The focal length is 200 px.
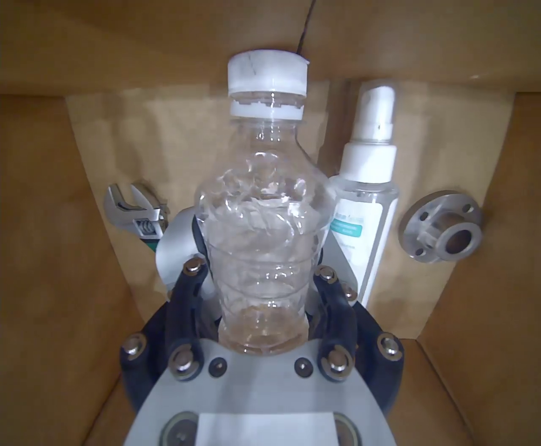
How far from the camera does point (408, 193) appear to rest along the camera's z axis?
0.489 ft

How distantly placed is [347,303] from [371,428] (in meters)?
0.04

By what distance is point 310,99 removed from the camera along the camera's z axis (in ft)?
0.43

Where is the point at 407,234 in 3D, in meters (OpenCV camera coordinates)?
(0.117, 0.007, 0.160)

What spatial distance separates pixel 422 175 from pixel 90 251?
0.956 feet

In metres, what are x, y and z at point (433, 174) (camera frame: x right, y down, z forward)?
(0.125, -0.037, 0.141)

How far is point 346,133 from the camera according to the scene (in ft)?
0.45

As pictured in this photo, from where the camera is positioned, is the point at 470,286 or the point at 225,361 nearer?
the point at 225,361

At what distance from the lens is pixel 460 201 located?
0.472ft

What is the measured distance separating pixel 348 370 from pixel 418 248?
15.5cm

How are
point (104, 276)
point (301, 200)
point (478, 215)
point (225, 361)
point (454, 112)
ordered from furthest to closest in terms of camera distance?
1. point (104, 276)
2. point (478, 215)
3. point (454, 112)
4. point (301, 200)
5. point (225, 361)

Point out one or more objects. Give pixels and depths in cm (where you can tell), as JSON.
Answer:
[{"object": "clear water bottle", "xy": [262, 199]}, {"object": "wrench", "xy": [137, 209], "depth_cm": 16.6}, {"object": "round metal fitting", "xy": [441, 232]}, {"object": "spray bottle", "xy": [365, 199]}]

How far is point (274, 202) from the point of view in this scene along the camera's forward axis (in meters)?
0.08

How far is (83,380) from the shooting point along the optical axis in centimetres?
17.6

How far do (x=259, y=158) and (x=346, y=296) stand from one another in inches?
2.71

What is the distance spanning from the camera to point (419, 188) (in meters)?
0.15

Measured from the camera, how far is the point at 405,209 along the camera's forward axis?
0.502 ft

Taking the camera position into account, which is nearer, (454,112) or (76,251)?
(454,112)
